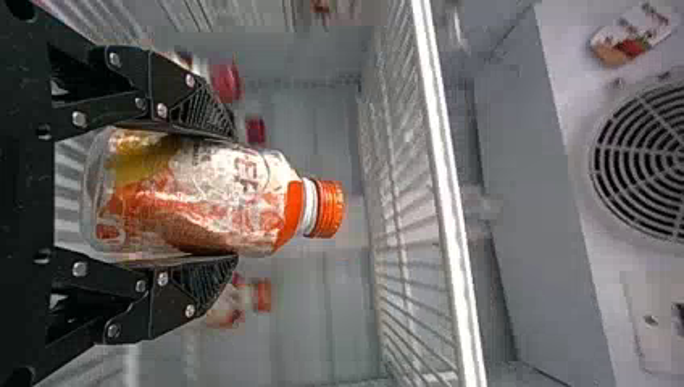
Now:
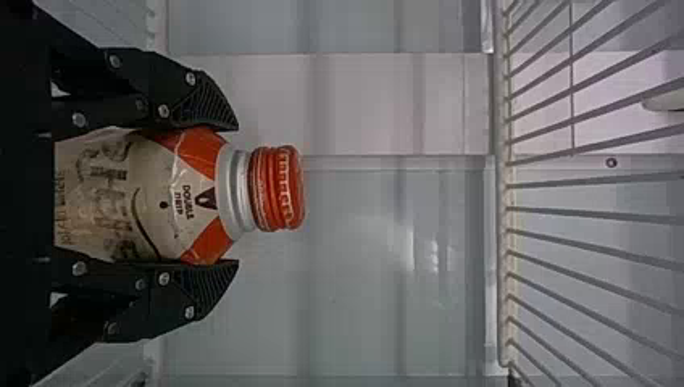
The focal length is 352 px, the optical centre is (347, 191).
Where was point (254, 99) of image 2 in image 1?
hidden
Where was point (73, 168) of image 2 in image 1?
hidden
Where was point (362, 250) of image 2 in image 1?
[306, 305]
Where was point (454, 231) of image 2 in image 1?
[356, 289]
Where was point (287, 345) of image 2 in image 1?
[266, 366]
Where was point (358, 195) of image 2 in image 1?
[302, 274]
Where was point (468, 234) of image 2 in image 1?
[364, 290]
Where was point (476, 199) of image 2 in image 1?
[366, 270]
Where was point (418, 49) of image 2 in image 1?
hidden
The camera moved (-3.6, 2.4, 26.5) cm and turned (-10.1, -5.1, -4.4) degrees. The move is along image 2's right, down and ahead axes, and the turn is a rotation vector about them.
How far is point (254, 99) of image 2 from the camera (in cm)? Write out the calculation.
Match in image 1: hidden, so can't triangulate
Depth by eye: about 28.6 cm
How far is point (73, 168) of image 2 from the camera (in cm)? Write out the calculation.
Match in image 1: hidden, so can't triangulate
Depth by eye: about 14.3 cm
